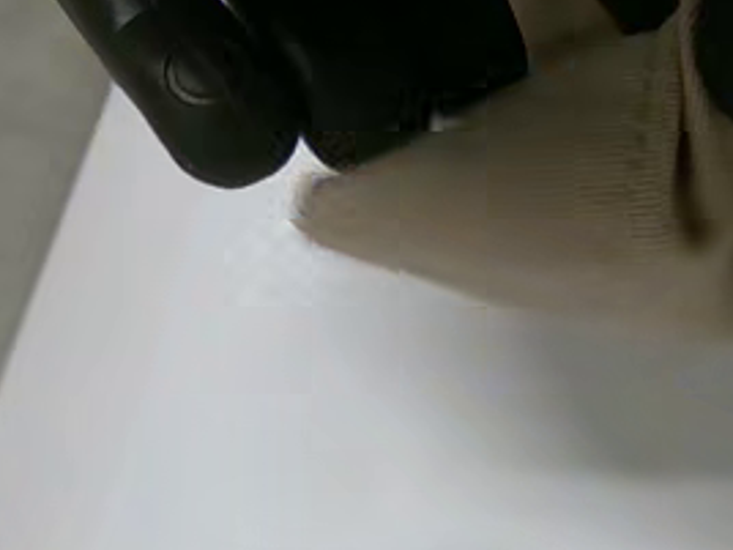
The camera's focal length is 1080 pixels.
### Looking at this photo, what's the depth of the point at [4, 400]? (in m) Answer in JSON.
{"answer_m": 0.496}

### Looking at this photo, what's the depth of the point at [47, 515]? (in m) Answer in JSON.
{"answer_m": 0.413}

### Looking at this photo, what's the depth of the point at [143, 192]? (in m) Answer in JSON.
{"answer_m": 0.455}

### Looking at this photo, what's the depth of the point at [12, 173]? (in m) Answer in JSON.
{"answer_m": 0.513}

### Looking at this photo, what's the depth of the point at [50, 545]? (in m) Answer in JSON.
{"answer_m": 0.400}

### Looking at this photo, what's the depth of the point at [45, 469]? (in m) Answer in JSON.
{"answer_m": 0.431}

